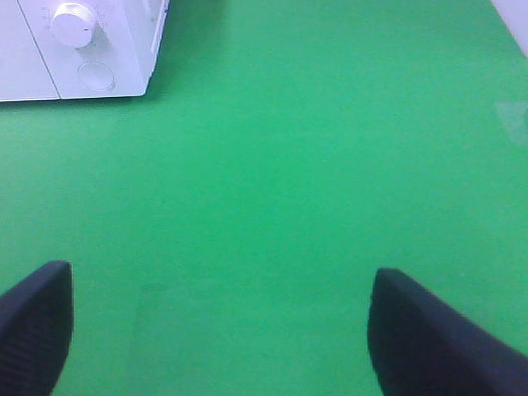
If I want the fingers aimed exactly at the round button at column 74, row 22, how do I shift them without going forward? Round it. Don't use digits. Left twelve centimetres; up three centimetres
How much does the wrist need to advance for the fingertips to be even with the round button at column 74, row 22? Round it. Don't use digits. Thirty-six centimetres
